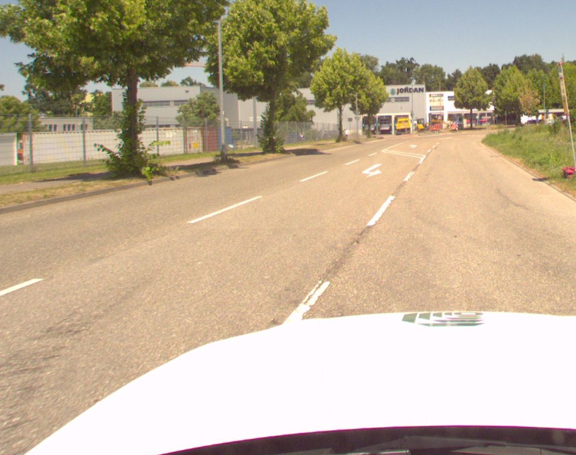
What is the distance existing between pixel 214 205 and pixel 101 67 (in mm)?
5073

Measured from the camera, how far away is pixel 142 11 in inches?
520

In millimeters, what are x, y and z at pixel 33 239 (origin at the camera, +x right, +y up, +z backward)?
(-3337, -46, -8406)

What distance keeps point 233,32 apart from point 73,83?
9.15 meters

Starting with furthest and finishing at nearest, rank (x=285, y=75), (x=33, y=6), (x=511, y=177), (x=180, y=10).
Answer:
(x=285, y=75), (x=180, y=10), (x=33, y=6), (x=511, y=177)

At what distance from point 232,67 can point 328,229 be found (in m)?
16.8

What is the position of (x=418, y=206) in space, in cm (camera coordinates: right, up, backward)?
(242, 31, -916)

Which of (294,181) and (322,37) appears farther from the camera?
(322,37)

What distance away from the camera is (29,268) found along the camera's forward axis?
671 centimetres

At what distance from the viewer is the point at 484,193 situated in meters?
10.2

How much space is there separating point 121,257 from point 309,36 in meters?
19.9

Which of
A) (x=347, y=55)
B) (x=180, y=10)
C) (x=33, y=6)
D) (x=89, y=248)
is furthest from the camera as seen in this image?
(x=347, y=55)

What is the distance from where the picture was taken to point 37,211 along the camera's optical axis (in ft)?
36.7

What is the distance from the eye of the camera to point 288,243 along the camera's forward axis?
685 cm

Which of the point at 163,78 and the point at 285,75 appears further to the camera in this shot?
the point at 285,75

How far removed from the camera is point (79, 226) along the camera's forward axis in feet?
30.6

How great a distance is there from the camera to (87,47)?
13233 millimetres

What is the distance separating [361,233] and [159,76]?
11.0 metres

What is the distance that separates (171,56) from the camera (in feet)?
52.9

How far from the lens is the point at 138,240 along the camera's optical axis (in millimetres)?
7872

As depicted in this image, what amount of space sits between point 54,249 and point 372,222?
4154 mm

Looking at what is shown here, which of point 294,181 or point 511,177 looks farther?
point 294,181

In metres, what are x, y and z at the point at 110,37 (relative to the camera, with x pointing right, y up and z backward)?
(-4.07, 4.51, -12.90)
